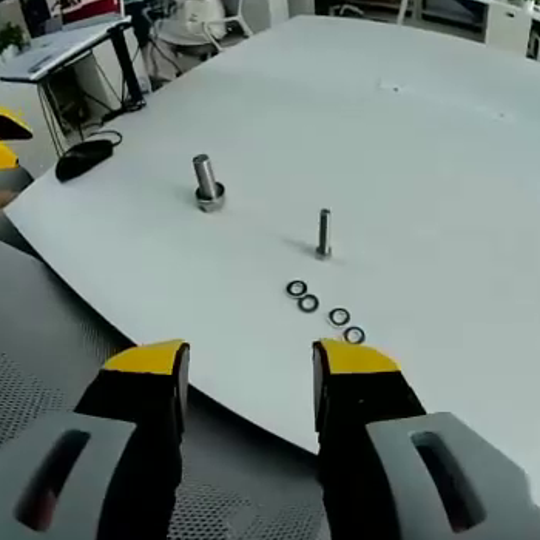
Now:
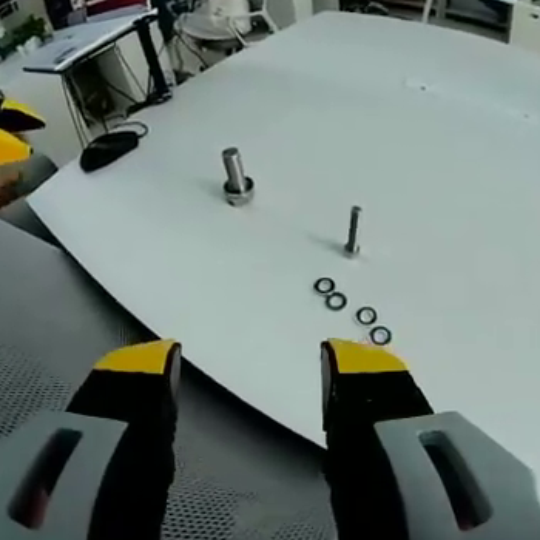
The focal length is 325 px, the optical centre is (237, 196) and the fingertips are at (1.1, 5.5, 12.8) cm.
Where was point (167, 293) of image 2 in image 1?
[144, 302]
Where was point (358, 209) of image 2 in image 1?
[327, 211]
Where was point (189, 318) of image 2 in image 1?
[166, 325]
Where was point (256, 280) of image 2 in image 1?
[230, 285]
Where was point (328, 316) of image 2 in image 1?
[301, 319]
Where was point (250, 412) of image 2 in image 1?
[232, 418]
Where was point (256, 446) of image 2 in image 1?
[240, 452]
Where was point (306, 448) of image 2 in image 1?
[290, 452]
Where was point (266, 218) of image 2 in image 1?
[238, 223]
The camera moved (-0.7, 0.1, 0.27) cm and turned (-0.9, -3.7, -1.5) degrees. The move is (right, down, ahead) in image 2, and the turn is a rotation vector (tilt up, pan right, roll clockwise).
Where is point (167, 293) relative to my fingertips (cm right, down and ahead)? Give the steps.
Match in image 1: (144, 302)
Lens distortion: small
With the camera's turn undone = (144, 302) rotated by (0.9, 3.7, 1.5) degrees = (164, 293)
Shift in x = 164 - 167 = -3 px, too small to triangulate
Estimated depth: about 31.3 cm
Right of the camera: about -7.1 cm
Down from the camera: about 9.8 cm
Offset = (right, down, depth) - fingertips = (-7.1, 9.8, 31.3) - (1.1, 5.5, 12.8) = (-8.2, 4.3, 18.5) cm
Between the fingers? no
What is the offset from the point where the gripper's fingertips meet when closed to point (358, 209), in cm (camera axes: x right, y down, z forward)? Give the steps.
Match in image 1: (327, 211)
Lens distortion: small
With the camera's turn undone = (327, 211) rotated by (0.9, 3.7, 1.5) degrees = (350, 209)
Shift in x = 350 - 358 = -8 px, too small to triangulate
Estimated depth: about 26.9 cm
Right of the camera: about 10.6 cm
Down from the camera: about 1.1 cm
Offset = (right, down, depth) - fingertips = (10.6, 1.1, 26.9) - (1.1, 5.5, 12.8) = (9.5, -4.4, 14.1) cm
Between the fingers? no
